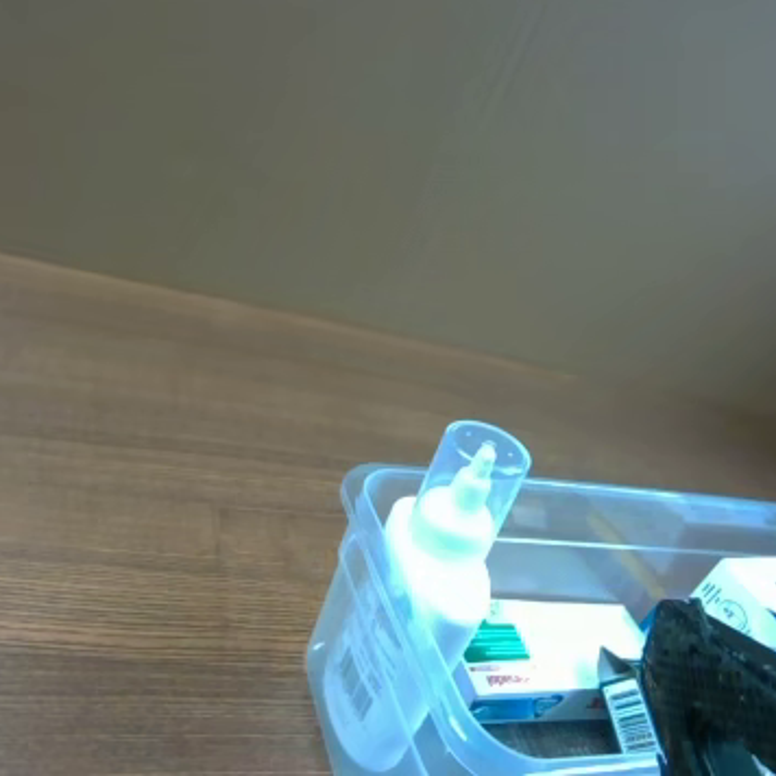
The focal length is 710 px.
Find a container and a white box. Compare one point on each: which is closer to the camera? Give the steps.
Container: pixel (600, 543), depth ≈ 34.2 cm
White box: pixel (528, 670), depth ≈ 30.7 cm
Comparison: 30.7 < 34.2
Closer: white box
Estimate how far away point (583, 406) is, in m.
0.665
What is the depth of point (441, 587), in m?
0.234
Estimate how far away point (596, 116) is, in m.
0.587
